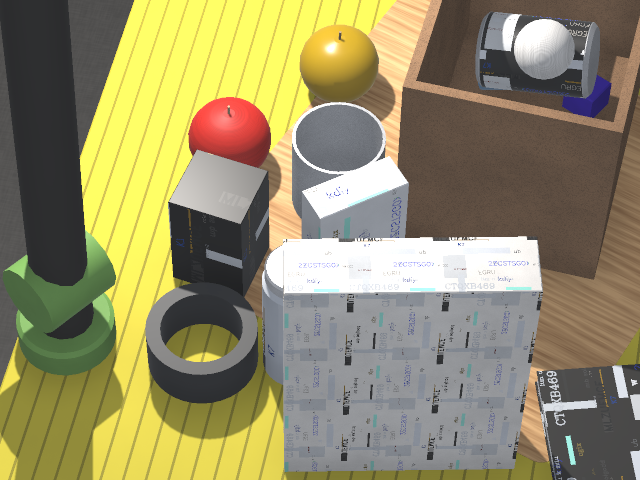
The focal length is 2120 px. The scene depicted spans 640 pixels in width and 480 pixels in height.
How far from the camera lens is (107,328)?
196.6 cm

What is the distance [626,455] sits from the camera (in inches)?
75.11

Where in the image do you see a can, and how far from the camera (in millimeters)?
(507, 70), 2045 millimeters

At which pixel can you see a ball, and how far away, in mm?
(544, 49), 1974 mm

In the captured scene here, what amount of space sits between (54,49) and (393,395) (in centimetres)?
42.8

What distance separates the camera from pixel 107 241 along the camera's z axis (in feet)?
6.791

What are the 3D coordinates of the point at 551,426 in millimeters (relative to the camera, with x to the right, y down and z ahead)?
(210, 169, 1925)

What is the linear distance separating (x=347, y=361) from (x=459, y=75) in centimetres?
52.1

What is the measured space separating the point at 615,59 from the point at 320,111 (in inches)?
13.86

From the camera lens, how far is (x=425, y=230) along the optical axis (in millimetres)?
2058

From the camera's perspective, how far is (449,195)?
2.006m

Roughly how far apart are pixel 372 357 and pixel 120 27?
4.741ft

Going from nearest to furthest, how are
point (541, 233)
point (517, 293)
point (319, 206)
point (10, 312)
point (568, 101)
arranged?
point (517, 293) → point (319, 206) → point (541, 233) → point (568, 101) → point (10, 312)

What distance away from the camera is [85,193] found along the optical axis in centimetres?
210.6

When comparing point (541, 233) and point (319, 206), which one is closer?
point (319, 206)

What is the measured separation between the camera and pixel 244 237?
1.961 meters

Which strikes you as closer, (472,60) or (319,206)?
(319,206)

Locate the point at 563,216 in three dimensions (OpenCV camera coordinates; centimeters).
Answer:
(22.8, -2.2, 198.5)

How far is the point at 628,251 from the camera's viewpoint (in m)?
2.069
